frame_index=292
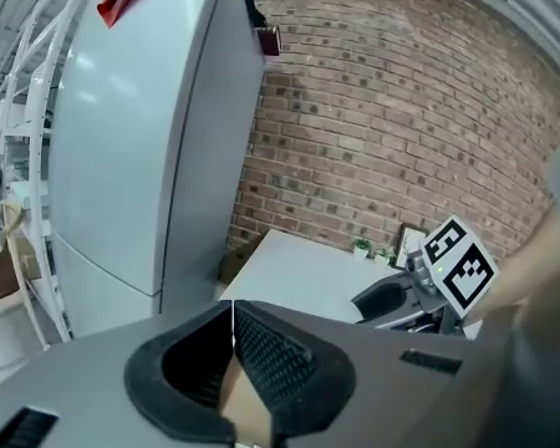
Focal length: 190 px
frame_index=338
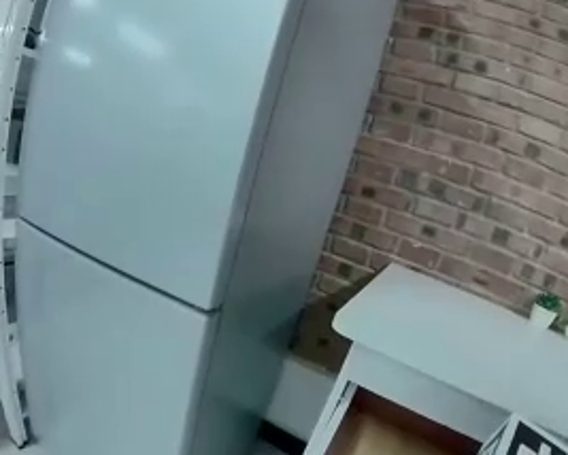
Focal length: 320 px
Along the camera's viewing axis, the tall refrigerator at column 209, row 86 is 36.2 cm out.
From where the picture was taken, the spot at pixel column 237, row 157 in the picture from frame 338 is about 35.4 cm away.
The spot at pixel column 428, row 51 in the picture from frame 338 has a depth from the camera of 82.7 cm.
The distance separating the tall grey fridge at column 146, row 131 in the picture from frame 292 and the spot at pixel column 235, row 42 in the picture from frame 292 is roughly 37.1 cm.
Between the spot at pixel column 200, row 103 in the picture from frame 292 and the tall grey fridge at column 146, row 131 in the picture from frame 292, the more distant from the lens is the spot at pixel column 200, row 103 in the picture from frame 292.
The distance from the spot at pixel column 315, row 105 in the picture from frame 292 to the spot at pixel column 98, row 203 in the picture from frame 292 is 88.2 cm.
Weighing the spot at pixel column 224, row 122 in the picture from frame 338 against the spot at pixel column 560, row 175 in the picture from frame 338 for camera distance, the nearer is the spot at pixel column 224, row 122 in the picture from frame 338.
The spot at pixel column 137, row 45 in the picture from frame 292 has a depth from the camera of 20.4 cm.
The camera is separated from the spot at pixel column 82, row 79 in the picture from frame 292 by 21.9 cm.
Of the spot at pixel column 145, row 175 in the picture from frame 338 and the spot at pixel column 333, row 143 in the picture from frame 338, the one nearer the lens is the spot at pixel column 145, row 175 in the picture from frame 338.
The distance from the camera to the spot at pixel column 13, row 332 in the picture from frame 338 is 60.8 cm.
